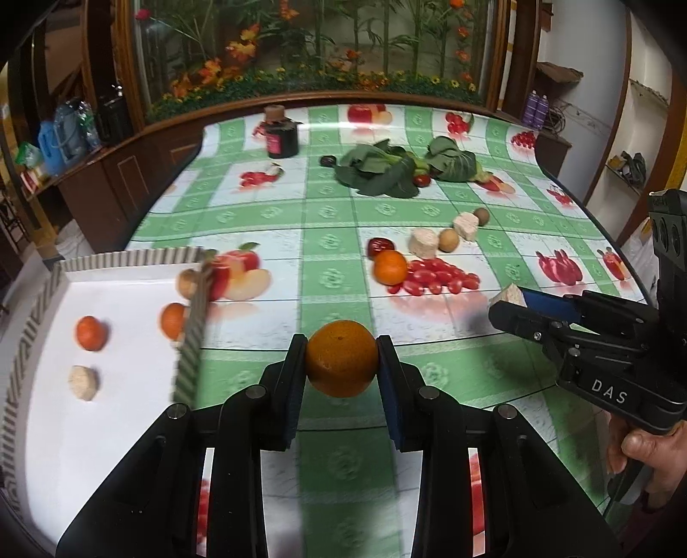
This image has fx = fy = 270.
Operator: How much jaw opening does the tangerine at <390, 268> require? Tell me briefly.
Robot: The estimated width of the tangerine at <390, 268> is 2.9 cm.
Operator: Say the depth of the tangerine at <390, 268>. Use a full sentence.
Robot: The distance from the camera to the tangerine at <390, 268> is 21.7 cm.
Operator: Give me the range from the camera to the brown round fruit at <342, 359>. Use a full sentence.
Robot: Seen from the camera, the brown round fruit at <342, 359> lies at a depth of 10.2 cm.
